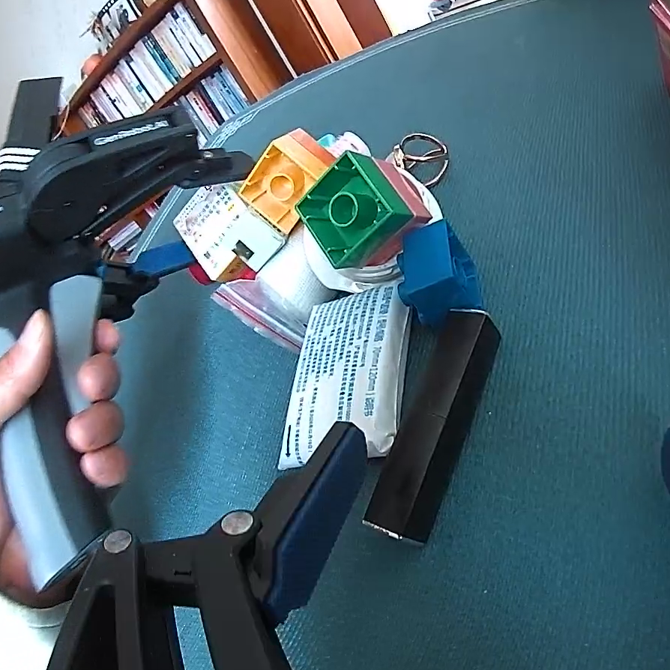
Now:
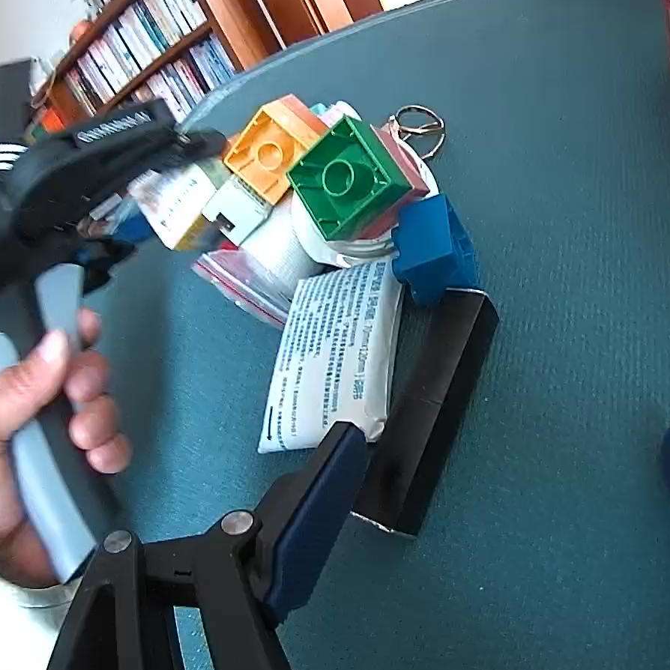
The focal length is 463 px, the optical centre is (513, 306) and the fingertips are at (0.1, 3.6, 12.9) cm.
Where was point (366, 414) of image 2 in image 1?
[376, 429]
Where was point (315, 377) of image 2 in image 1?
[330, 396]
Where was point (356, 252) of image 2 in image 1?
[365, 278]
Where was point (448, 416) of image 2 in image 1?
[453, 430]
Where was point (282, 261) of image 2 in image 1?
[297, 289]
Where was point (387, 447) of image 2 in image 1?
[397, 460]
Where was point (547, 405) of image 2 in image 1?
[546, 418]
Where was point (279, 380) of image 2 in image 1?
[296, 400]
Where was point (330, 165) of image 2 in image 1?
[336, 197]
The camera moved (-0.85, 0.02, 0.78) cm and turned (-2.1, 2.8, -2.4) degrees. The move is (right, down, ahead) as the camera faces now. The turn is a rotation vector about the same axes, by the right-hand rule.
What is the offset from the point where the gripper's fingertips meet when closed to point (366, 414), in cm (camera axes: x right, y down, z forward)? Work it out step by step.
Match in image 1: (376, 429)
Lens distortion: small
Without the rotation = (376, 429) rotated by (2.1, -2.8, 2.4) degrees = (348, 406)
Shift in x = 348 − 366 = -18 px
Pixels from centre = 348 − 513 = -165 px
Depth = (focal length × move right − pixels from centre × move ahead) ÷ shift = (463 × (-0.85) − (-165) × 0.78) ÷ (-18) = (-393.55 − (-128.7)) ÷ (-18) = -264.85 ÷ (-18) = 14.7 cm
Right of the camera ≈ -5.0 cm
Down from the camera ≈ 3.6 cm
Offset = (right, down, depth) − fingertips = (-5.0, 3.6, 14.7) − (0.1, 3.6, 12.9) = (-5.1, 0.0, 1.8) cm
Is that point where the fingertips would close? no
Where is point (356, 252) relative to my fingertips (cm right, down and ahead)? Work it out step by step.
Match in image 1: (365, 278)
Lens distortion: small
Without the rotation = (365, 278) rotated by (2.1, -2.8, 2.4) degrees = (341, 254)
Shift in x = 341 − 356 = -15 px
Pixels from centre = 341 − 513 = -172 px
Depth = (focal length × move right − pixels from centre × move ahead) ÷ shift = (463 × (-0.85) − (-172) × 0.78) ÷ (-15) = (-393.55 − (-134.16)) ÷ (-15) = -259.39 ÷ (-15) = 17.3 cm
Right of the camera ≈ -6.2 cm
Down from the camera ≈ -2.1 cm
Offset = (right, down, depth) − fingertips = (-6.2, -2.1, 17.3) − (0.1, 3.6, 12.9) = (-6.3, -5.7, 4.4) cm
Is that point where the fingertips would close? no
